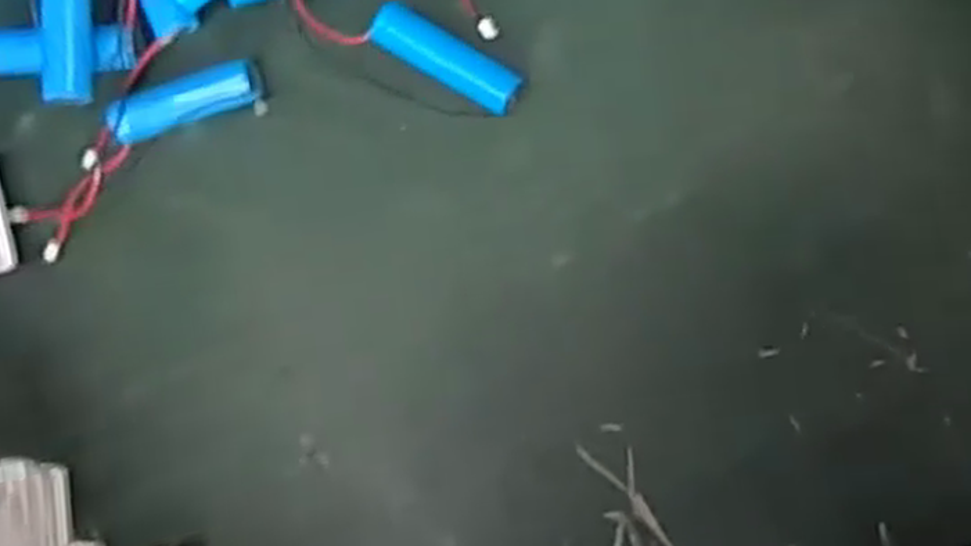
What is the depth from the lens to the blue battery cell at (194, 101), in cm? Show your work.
Edge pixels: (108, 127), (260, 77)
True span parallel to the image plane ≈ 5.3 cm
Span in pixels = √((260 - 108)² + (127 - 77)²) = 160 px
Focal length ≈ 1020 px
Depth = focal length × true span / span in pixels = 1020 × 5.3 / 160 = 33.8 cm
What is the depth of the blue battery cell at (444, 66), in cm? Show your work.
Edge pixels: (374, 16), (514, 99)
True span parallel to the image plane ≈ 5.3 cm
Span in pixels = √((514 - 374)² + (99 - 16)²) = 163 px
Depth = focal length × true span / span in pixels = 1020 × 5.3 / 163 = 33.2 cm
